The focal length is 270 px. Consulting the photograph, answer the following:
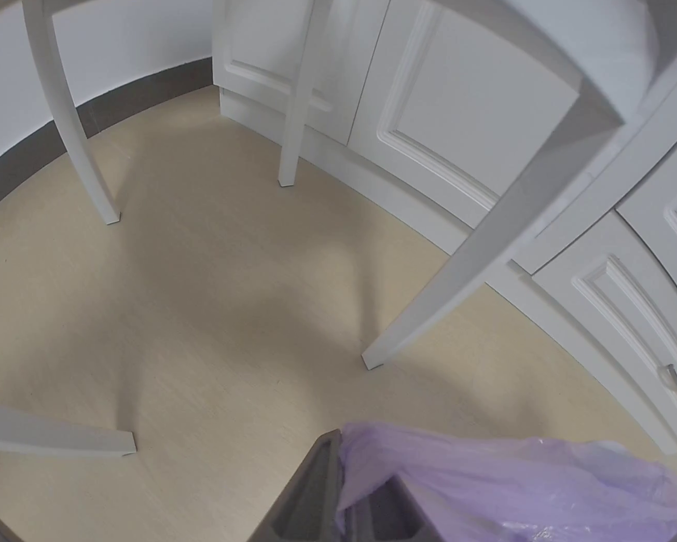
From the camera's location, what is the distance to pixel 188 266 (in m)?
0.376

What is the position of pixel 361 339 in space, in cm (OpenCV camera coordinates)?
(3.3, 9.7, 37.0)

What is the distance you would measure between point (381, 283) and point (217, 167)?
1.317 feet

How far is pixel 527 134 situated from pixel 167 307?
1.768 ft

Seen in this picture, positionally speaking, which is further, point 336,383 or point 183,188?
point 183,188

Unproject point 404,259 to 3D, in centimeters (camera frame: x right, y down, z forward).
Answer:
(11.8, -2.2, 47.3)

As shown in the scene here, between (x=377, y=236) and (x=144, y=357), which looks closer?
(x=144, y=357)

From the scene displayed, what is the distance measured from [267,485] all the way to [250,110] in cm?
71.1

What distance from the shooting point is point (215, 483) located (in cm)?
22.9

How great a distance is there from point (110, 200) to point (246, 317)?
12.28 inches

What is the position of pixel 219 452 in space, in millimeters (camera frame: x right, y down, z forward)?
(-139, 205, 251)

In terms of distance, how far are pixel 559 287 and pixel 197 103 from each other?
3.165 ft

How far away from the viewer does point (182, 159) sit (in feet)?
1.666

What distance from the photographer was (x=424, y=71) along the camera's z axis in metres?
0.320

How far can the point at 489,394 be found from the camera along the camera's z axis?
0.358 meters

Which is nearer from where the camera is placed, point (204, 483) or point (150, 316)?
point (204, 483)

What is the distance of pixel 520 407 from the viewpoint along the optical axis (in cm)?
35.3

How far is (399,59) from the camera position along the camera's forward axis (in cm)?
32.6

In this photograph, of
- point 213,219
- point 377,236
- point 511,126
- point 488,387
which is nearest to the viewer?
point 511,126

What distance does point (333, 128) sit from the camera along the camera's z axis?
0.469 metres

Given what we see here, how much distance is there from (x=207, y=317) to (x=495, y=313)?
0.484 m

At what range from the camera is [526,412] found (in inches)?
13.77

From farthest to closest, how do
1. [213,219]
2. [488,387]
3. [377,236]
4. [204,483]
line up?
1. [377,236]
2. [213,219]
3. [488,387]
4. [204,483]
